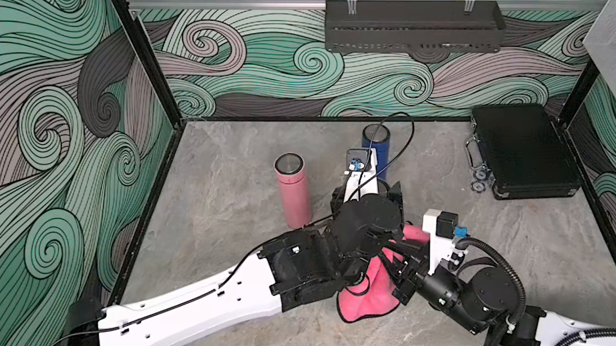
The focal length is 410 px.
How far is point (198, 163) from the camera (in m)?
1.137
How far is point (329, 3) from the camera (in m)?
0.946
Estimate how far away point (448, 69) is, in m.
1.157
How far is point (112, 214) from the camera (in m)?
0.962
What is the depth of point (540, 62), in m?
1.139
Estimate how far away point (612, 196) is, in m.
1.065
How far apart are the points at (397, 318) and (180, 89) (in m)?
0.875
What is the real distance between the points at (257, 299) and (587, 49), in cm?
96.3
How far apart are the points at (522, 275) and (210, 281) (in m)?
0.723
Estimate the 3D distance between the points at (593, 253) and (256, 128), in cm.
94.1
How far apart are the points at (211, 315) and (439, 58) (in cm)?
90.8
